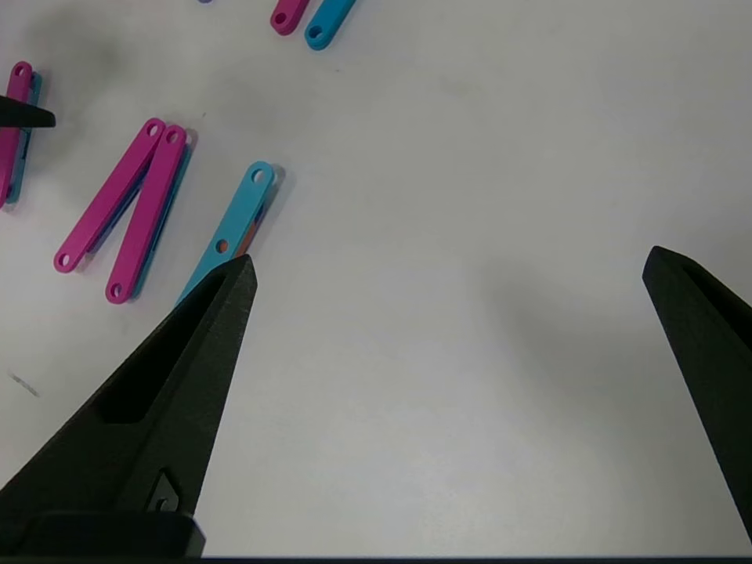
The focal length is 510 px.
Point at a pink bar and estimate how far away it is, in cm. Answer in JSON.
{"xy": [120, 182], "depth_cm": 35.8}
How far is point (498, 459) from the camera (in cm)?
25.5
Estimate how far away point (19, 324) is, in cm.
37.5
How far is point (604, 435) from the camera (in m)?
0.245
